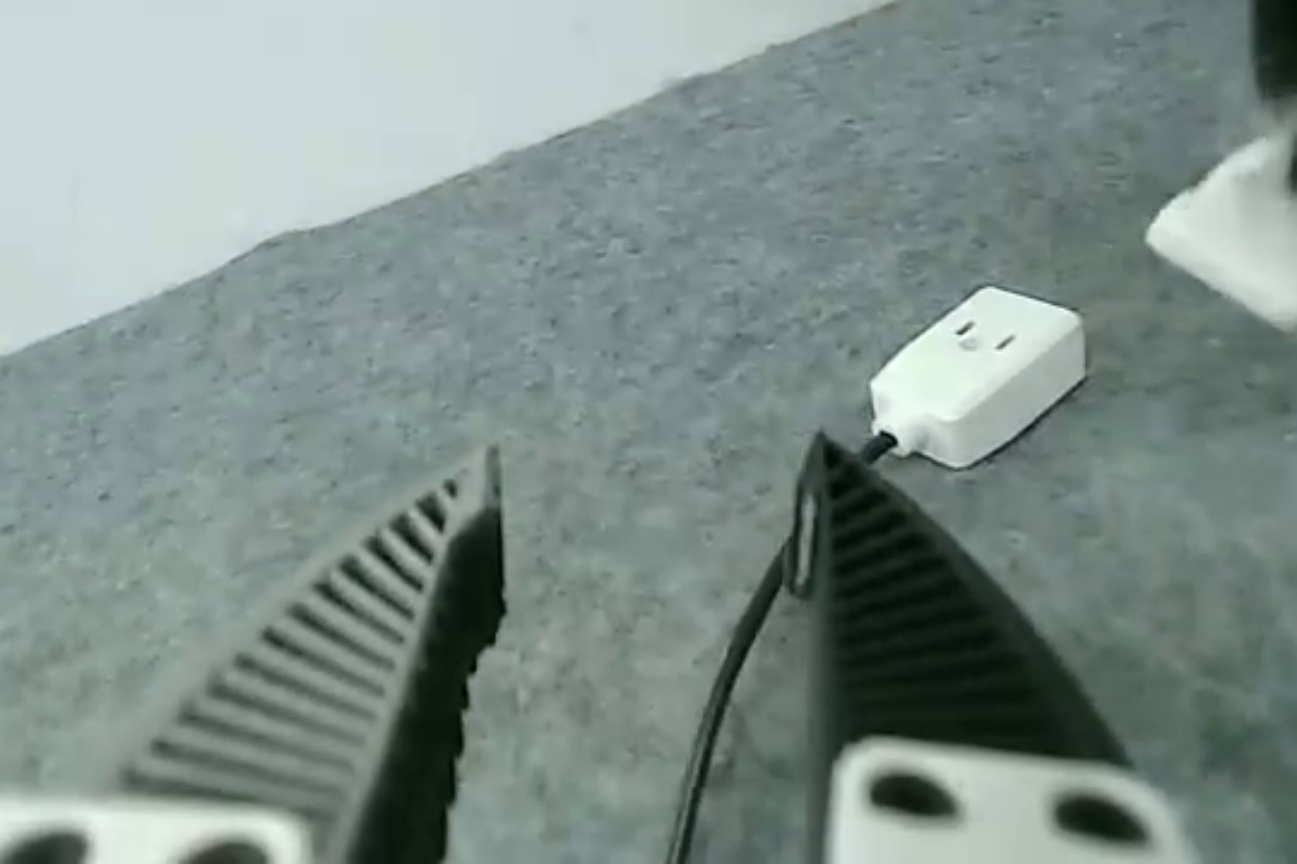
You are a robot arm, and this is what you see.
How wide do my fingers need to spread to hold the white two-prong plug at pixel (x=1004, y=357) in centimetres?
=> From the image, the width of the white two-prong plug at pixel (x=1004, y=357) is estimated at 3.2 cm.
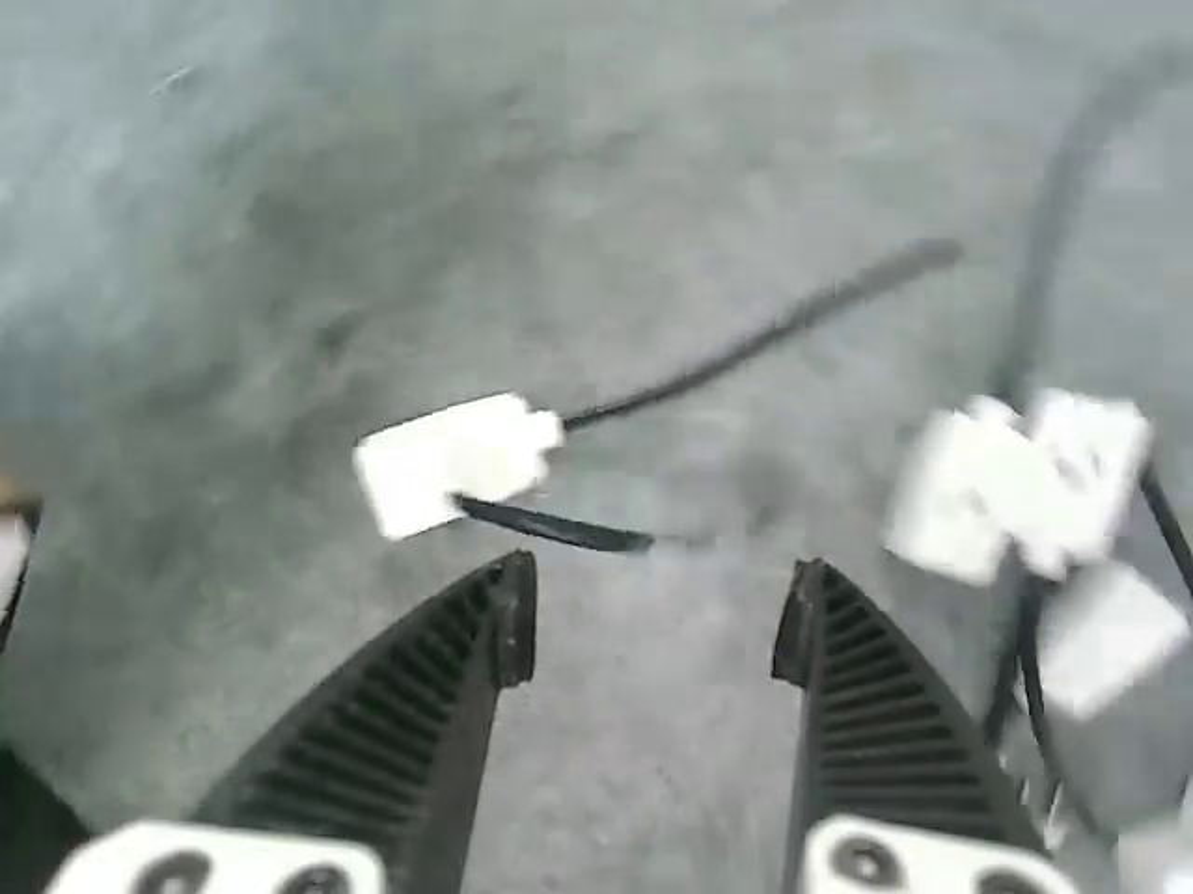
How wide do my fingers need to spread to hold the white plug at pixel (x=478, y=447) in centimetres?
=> From the image, the width of the white plug at pixel (x=478, y=447) is estimated at 2.9 cm.
